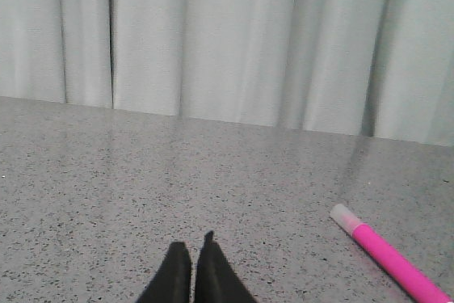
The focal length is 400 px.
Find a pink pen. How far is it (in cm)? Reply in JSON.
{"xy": [424, 291], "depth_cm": 25.9}
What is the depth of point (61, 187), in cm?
36.7
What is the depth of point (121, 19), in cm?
56.7
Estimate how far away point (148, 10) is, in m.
0.563
